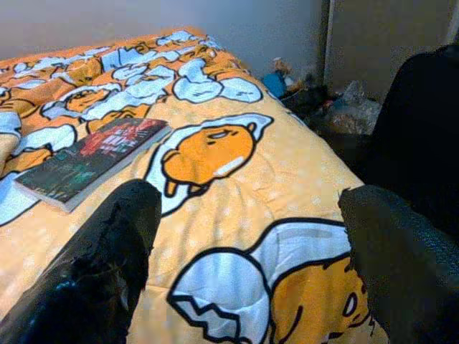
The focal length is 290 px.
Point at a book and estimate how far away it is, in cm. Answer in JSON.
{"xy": [61, 182], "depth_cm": 37.7}
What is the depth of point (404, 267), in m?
0.069
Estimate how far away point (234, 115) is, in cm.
47.5
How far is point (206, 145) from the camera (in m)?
0.410
